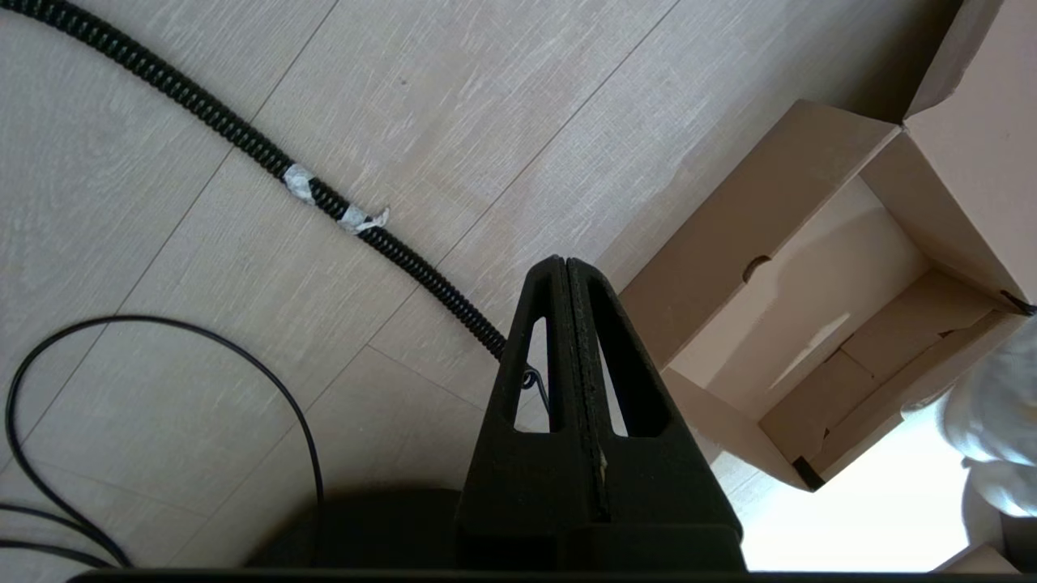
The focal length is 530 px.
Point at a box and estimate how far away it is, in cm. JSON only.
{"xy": [837, 284], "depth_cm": 64.0}
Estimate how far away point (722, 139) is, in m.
0.52
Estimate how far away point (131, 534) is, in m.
0.64
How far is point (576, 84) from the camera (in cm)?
46.9
